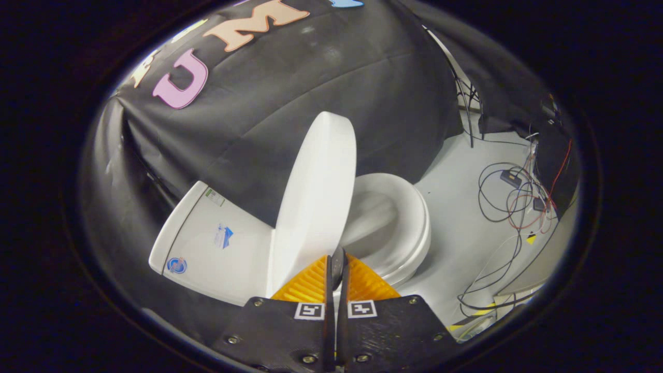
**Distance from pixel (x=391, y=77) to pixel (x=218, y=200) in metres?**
about 0.794 meters

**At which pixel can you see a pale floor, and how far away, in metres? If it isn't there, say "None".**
(x=466, y=217), 0.591 meters

